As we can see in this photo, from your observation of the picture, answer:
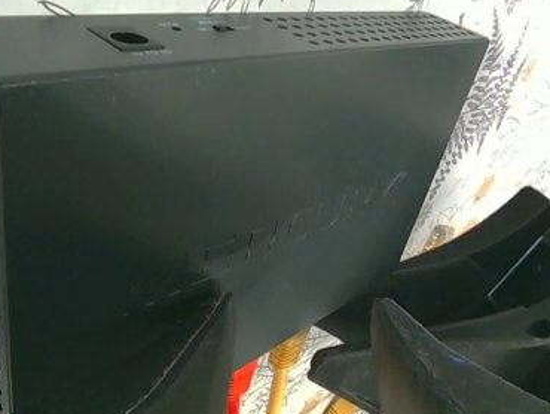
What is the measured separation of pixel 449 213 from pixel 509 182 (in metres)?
0.09

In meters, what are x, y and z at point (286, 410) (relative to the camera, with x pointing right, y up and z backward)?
(0.006, -0.106, -0.300)

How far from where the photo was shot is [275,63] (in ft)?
0.39

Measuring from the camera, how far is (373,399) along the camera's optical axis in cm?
20.6

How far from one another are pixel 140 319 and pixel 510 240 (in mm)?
172

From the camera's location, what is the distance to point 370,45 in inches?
5.65

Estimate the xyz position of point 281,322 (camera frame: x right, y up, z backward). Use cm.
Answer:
(0.2, -3.6, -18.2)

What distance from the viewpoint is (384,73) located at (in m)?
0.15

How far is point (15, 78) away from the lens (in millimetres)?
82

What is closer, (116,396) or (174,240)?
(116,396)

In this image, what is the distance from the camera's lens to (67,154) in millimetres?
93

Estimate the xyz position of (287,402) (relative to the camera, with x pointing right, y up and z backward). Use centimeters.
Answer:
(0.7, -10.1, -29.7)

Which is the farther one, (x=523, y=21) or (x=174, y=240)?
(x=523, y=21)

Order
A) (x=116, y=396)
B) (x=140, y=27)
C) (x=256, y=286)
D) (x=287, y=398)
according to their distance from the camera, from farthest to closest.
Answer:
(x=287, y=398) > (x=256, y=286) > (x=140, y=27) > (x=116, y=396)

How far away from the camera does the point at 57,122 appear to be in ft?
0.29

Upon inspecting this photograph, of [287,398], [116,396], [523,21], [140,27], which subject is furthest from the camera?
[287,398]

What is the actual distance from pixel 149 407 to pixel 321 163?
0.293 feet

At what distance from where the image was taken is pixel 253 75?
0.12 meters

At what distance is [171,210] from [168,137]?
1.7 cm

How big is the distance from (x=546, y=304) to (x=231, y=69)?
150 mm

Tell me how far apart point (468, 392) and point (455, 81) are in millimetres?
128

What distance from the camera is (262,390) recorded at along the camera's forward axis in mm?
261

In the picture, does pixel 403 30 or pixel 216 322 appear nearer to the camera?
pixel 216 322
